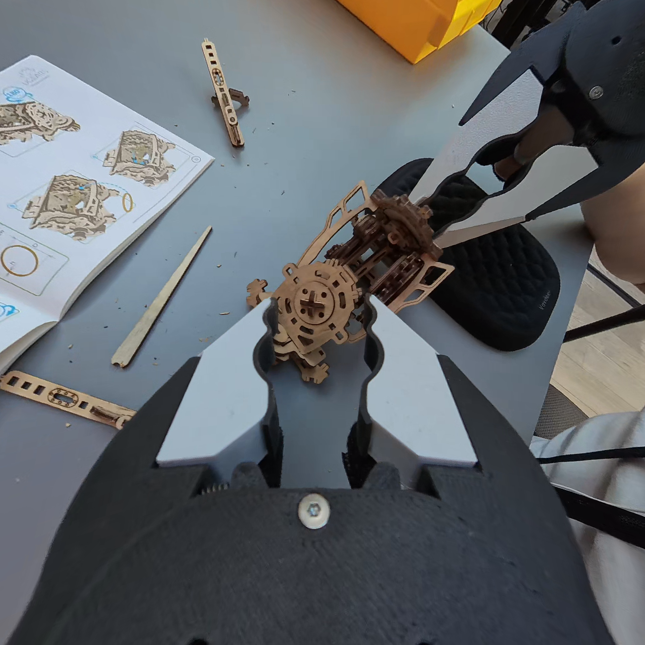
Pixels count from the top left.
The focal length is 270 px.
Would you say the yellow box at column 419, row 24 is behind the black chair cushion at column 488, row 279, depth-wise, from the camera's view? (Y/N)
Y
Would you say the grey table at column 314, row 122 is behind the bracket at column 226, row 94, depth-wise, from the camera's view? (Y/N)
Y
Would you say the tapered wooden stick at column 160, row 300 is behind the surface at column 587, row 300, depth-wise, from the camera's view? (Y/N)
N
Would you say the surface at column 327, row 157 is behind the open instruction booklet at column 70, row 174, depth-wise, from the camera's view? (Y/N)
Y
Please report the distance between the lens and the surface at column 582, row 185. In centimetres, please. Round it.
15 centimetres
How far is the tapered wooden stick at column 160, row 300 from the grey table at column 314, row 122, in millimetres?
213 millimetres
